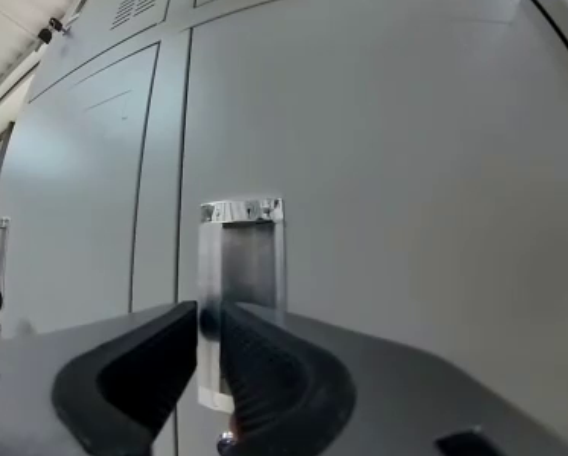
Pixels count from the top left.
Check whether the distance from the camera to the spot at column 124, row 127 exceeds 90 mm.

Yes.

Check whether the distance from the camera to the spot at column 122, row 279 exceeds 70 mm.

Yes.

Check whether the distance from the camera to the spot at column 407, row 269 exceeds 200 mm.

No.

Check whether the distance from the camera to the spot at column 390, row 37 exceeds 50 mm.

Yes.

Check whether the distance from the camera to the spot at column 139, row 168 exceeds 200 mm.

No.

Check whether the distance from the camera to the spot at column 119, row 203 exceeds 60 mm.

Yes.

